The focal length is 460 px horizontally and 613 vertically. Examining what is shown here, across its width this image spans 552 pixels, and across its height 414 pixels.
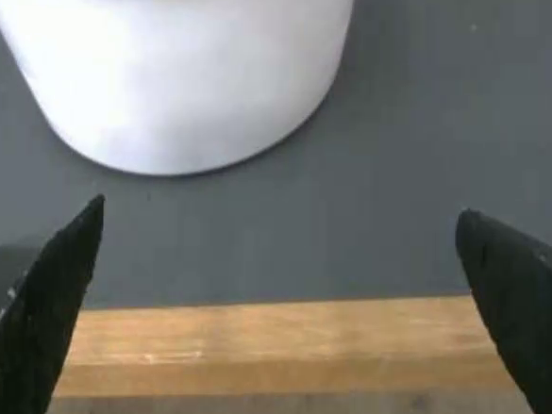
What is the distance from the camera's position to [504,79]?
0.291m

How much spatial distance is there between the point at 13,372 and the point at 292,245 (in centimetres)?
14.6

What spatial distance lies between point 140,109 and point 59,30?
1.61 inches

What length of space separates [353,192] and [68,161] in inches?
6.09

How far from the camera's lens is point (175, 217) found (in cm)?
22.4

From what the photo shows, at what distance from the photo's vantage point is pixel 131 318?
0.632 ft

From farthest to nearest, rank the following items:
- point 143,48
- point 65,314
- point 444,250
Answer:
point 444,250 > point 143,48 > point 65,314

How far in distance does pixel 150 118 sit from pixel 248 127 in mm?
48

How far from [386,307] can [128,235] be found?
0.122 meters

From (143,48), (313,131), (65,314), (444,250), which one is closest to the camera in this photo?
(65,314)

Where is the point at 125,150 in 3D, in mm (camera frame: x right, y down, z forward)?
(-75, -21, 223)

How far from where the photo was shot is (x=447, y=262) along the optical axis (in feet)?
0.696

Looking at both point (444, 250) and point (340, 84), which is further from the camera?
point (340, 84)

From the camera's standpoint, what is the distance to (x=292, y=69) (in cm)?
22.1

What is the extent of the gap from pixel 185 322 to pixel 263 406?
83.1 centimetres

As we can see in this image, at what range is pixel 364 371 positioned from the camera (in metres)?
0.190

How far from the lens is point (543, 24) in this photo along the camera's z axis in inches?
12.79

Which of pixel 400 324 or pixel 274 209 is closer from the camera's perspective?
pixel 400 324

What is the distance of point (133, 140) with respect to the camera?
0.713 feet

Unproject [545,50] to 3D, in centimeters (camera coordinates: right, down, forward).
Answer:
(17.3, -7.6, 30.8)

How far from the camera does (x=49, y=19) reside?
0.179m

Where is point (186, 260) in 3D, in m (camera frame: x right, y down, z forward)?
(-0.042, 0.019, 0.210)

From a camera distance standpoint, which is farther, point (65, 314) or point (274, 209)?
point (274, 209)
